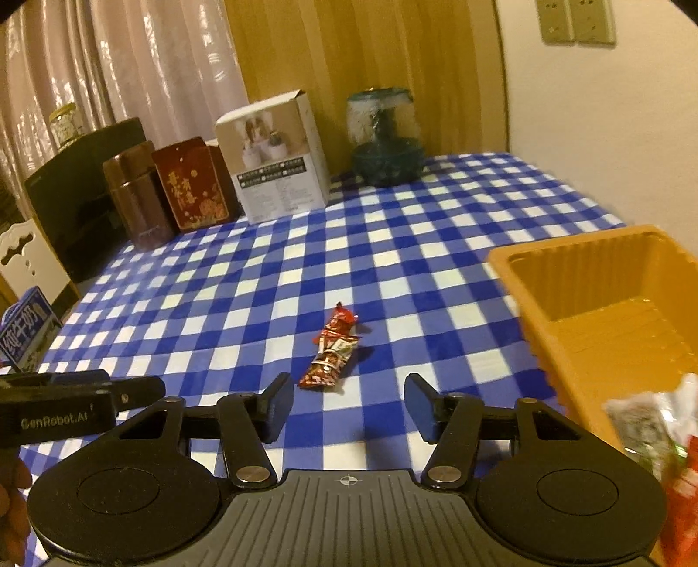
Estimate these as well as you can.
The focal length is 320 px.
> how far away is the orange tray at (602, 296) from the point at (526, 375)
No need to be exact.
116mm
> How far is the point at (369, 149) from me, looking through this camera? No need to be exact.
487mm
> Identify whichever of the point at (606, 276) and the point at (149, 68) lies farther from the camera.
the point at (149, 68)
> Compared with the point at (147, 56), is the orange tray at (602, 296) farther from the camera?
no
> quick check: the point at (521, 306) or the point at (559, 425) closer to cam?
the point at (559, 425)
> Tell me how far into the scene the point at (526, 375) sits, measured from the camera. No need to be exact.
209mm
